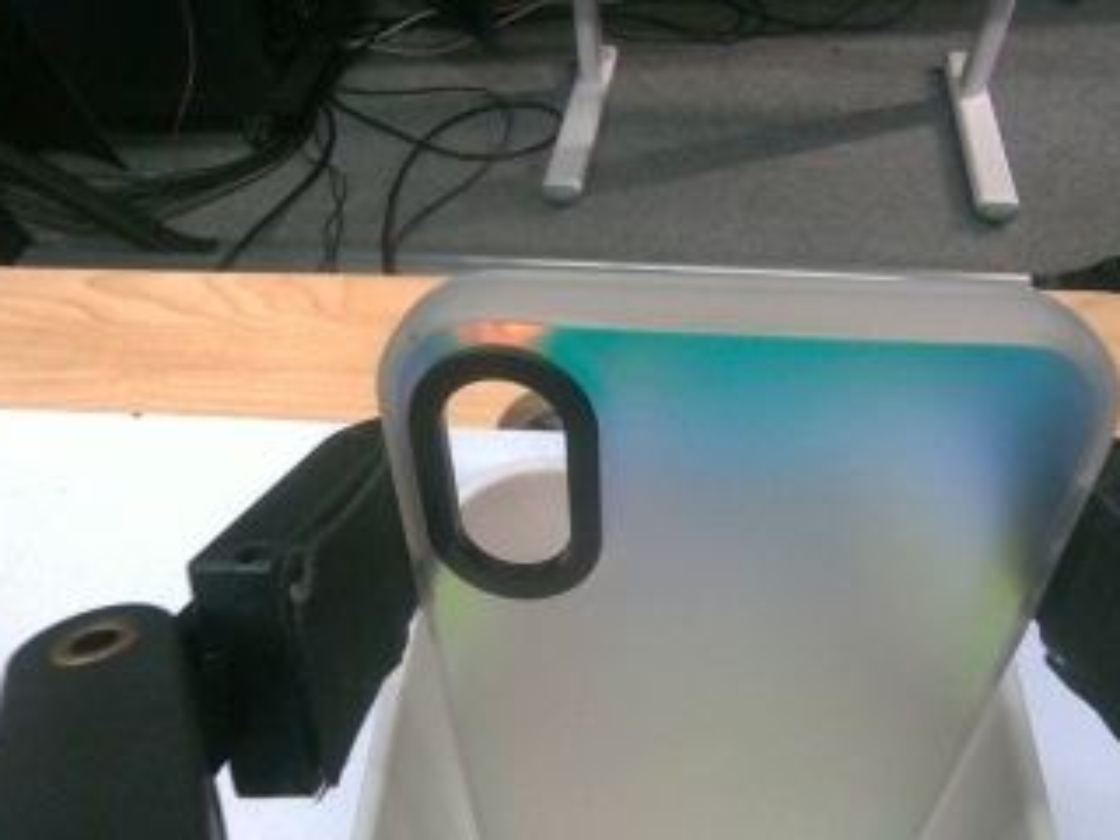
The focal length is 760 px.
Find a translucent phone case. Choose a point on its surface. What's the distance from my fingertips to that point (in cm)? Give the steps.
Where the fingertips would meet: at (699, 462), depth ≈ 11.2 cm
Translucent phone case: at (719, 673), depth ≈ 8.4 cm
Ahead = object depth − fingertip depth = 8.4 − 11.2 = -2.8 cm
Right of the fingertips ≈ 0.0 cm
Down from the fingertips ≈ 2.2 cm
Total distance = √(ahead² + right² + down²) = √((-2.8)² + 0.0² + 2.2²) = 3.6 cm
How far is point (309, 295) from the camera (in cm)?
33.9
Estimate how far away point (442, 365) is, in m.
0.065
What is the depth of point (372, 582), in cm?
7.8
